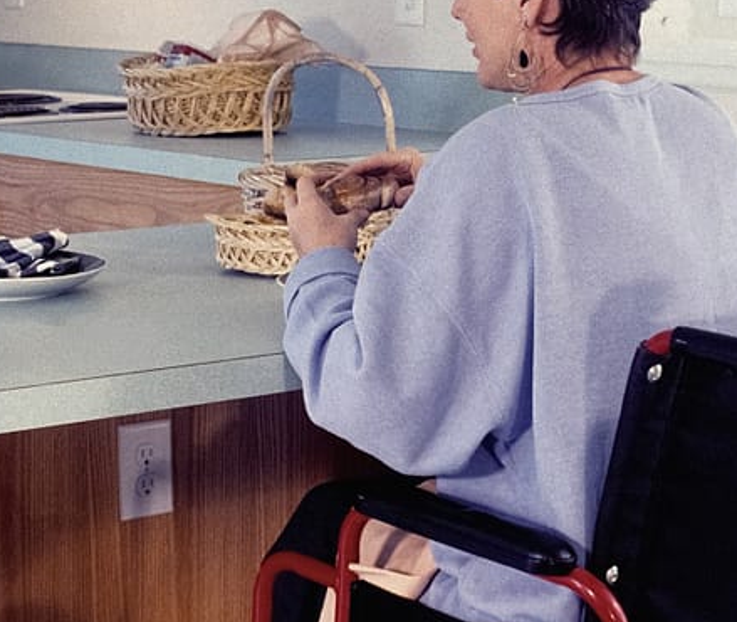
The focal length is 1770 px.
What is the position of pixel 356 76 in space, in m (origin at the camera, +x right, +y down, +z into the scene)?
(-0.02, -0.46, 3.51)

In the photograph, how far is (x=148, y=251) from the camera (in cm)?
219

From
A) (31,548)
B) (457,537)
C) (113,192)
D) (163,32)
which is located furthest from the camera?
(163,32)

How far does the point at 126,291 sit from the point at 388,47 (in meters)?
1.58

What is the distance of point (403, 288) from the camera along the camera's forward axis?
1.44 meters

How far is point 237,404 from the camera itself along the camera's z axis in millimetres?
2017

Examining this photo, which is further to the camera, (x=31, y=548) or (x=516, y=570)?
(x=31, y=548)

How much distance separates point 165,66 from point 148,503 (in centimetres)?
150

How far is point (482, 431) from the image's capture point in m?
1.44

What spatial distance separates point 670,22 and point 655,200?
155 cm

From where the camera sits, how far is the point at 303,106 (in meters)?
3.65

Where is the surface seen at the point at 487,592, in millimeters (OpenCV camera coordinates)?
(102, 240, 1501)

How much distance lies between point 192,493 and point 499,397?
0.66 m

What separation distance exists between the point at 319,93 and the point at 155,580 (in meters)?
1.79

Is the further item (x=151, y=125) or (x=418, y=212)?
(x=151, y=125)

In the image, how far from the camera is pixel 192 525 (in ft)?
6.60

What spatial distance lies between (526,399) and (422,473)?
0.13 m

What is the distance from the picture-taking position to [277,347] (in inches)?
65.3

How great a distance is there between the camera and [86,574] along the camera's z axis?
1.93 meters

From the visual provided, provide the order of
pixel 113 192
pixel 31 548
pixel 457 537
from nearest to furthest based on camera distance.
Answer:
pixel 457 537 → pixel 31 548 → pixel 113 192

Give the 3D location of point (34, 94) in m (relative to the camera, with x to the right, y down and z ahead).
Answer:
(-0.76, -0.49, 4.04)

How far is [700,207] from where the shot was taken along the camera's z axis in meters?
1.49

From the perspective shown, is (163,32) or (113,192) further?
(163,32)
